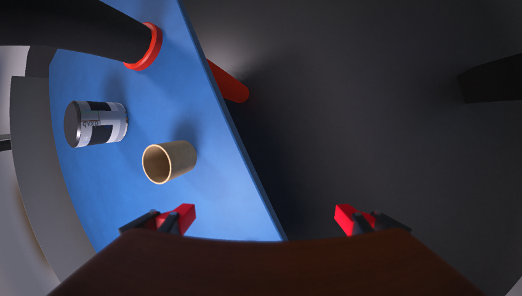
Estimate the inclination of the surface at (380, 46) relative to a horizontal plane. 0°
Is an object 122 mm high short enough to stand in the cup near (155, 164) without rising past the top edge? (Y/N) N
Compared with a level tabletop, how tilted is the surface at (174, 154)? 90°
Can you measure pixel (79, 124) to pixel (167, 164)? 155 mm
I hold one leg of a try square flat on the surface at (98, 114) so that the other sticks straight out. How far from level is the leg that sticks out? 0°
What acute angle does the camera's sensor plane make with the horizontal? 12°
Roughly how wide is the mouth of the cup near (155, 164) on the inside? 46 mm
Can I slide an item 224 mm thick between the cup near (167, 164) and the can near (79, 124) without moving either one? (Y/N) N
